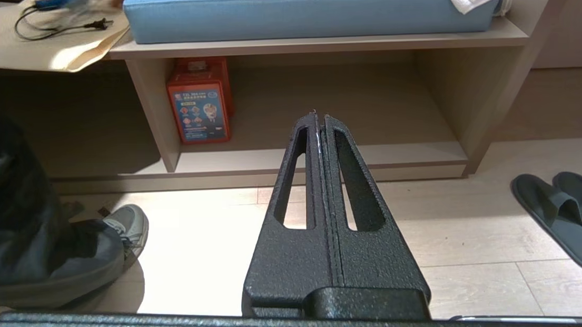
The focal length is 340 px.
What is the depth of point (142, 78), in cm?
72.1
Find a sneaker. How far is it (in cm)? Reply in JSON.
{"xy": [127, 220], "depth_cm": 83.2}
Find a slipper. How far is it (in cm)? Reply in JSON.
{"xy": [549, 204], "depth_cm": 86.1}
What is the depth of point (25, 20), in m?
0.736
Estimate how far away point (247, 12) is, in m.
0.658
